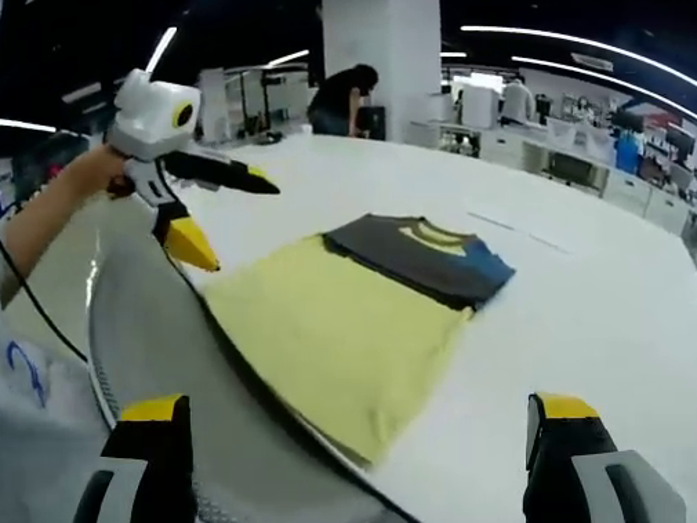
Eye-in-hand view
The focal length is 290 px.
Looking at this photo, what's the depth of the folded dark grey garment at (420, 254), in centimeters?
About 49.5 centimeters
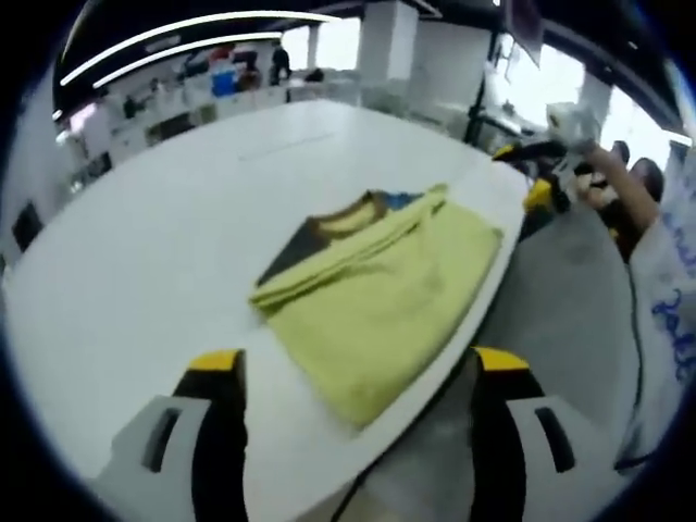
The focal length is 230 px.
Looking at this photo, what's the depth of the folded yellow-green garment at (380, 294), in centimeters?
About 24.7 centimeters
